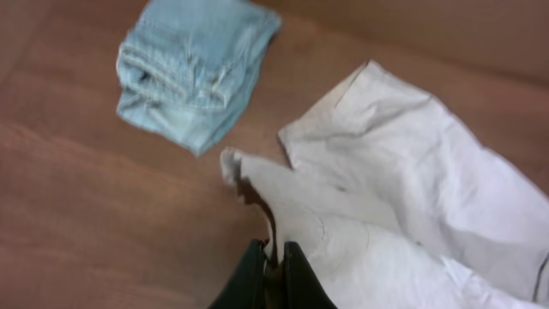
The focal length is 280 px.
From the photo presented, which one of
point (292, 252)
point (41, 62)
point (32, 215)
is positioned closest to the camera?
point (292, 252)

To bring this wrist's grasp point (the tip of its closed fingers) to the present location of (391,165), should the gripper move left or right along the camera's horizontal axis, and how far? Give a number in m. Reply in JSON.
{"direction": "right", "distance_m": 0.196}

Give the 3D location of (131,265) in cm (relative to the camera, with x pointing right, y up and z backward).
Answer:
(-22.0, -16.9, -42.2)

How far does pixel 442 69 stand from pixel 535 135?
205mm

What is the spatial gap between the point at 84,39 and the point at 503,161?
31.34 inches

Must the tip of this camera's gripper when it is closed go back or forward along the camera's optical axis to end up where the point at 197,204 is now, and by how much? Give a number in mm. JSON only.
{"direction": "forward", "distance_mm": 356}

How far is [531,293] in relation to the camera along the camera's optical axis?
1.427ft

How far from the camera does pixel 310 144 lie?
482 millimetres

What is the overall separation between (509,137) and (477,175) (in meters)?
0.110

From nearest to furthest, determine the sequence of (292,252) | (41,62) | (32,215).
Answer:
(292,252)
(32,215)
(41,62)

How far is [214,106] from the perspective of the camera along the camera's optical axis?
453 millimetres

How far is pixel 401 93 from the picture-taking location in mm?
507

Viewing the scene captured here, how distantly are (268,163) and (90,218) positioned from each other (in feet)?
0.974

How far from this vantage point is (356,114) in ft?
1.631

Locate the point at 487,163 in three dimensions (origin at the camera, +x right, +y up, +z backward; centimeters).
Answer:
(36.8, -1.5, -47.9)

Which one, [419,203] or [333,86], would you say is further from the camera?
[333,86]

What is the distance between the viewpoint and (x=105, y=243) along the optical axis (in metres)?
0.429

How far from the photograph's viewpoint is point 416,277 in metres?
0.395

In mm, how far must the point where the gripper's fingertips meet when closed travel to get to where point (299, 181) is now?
375

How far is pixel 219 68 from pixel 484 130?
49.1 cm

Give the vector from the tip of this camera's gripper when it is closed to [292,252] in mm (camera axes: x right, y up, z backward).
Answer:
(6, 5, 14)

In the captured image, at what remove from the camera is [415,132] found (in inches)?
19.19

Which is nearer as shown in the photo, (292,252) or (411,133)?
(292,252)

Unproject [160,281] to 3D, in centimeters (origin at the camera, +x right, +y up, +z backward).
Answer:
(-17.4, -19.2, -41.8)

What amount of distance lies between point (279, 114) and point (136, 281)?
1.148ft

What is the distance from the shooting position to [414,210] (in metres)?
0.458

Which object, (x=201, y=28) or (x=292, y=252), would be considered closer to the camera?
(x=292, y=252)
